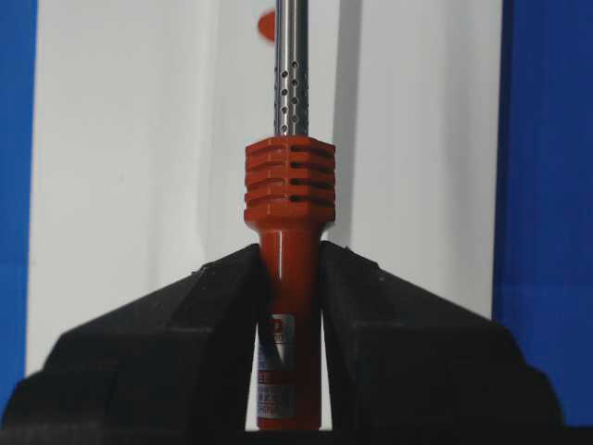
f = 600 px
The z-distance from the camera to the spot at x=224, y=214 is 0.281 m.
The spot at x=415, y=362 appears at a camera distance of 0.077 m.
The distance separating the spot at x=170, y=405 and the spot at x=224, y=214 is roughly 0.214 m.
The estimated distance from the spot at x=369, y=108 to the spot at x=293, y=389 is 0.192 m.
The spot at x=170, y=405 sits 0.069 m from the camera.
